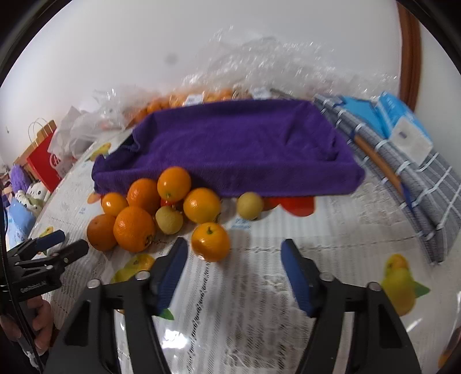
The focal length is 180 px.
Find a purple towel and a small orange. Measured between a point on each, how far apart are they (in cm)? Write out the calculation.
Purple towel: at (264, 147), depth ≈ 23.2 cm
Small orange: at (210, 242), depth ≈ 12.5 cm
Gap across the image ≈ 11.6 cm
Depth gap = 23.2 - 12.5 = 10.7 cm
Total distance = √(gap across the image² + depth gap²) = √(11.6² + 10.7²) = 15.8 cm
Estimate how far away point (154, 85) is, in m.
0.43
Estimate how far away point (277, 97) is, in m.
0.33
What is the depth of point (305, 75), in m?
0.34
